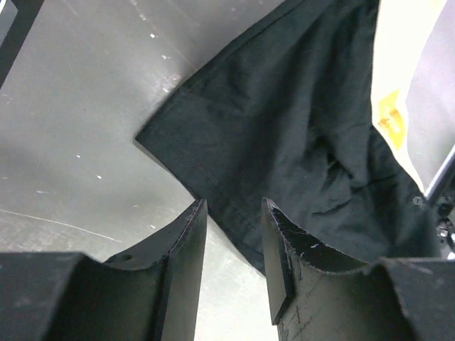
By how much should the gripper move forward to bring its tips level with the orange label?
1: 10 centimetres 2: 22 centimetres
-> 1
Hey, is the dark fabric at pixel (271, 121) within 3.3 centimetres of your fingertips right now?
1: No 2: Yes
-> 1
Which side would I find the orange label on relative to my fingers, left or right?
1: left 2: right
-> 2
